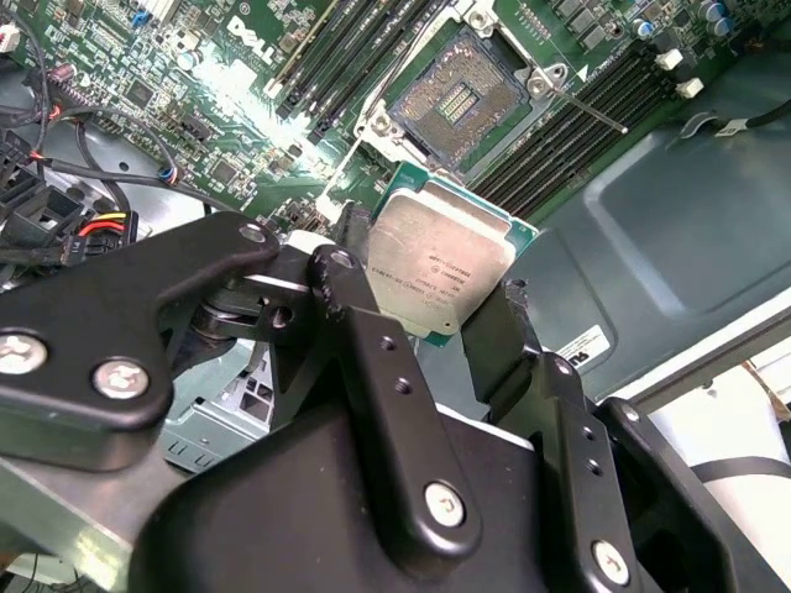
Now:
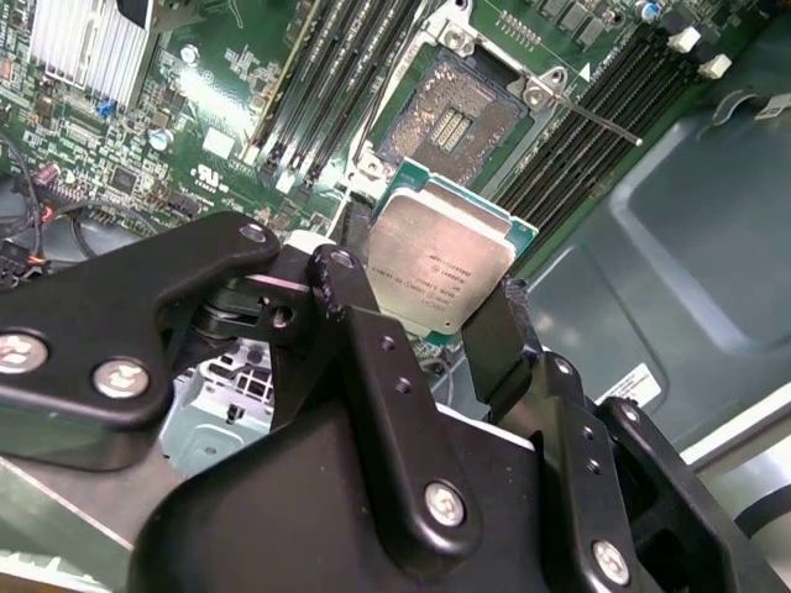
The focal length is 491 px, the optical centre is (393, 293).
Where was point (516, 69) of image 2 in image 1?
[525, 58]
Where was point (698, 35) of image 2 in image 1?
[681, 57]
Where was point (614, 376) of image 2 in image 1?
[571, 335]
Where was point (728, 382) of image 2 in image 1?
[666, 338]
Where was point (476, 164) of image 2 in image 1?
[475, 139]
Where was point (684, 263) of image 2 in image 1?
[641, 247]
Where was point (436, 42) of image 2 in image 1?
[461, 19]
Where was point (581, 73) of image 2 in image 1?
[579, 73]
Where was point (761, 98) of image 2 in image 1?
[722, 120]
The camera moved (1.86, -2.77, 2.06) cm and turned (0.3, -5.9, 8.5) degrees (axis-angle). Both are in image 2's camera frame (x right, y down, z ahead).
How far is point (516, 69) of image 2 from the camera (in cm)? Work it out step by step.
In image 1: (525, 58)
Lens distortion: small
With the camera's turn undone = (525, 58) rotated by (-0.3, 5.9, -8.5) degrees = (543, 33)
Disparity in y = 33 − 69 = -36 px
Pixels from centre = 33 − 293 = -260 px
Depth = (focal length × move down − pixels from centre × move ahead) / disparity = (491 × (-2.77) − (-260) × 2.06) / (-36) = (-1360.07 − (-535.6)) / (-36) = -824.47 / (-36) = 22.9 cm
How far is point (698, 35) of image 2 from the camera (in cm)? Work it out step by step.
In image 1: (681, 57)
Lens distortion: small
With the camera's turn undone = (681, 57) rotated by (-0.3, 5.9, -8.5) degrees = (711, -2)
Disparity in y = -2 − 35 = -37 px
Pixels from centre = -2 − 293 = -295 px
Depth = (focal length × move down − pixels from centre × move ahead) / disparity = (491 × (-2.77) − (-295) × 2.06) / (-37) = (-1360.07 − (-607.7)) / (-37) = -752.37 / (-37) = 20.3 cm
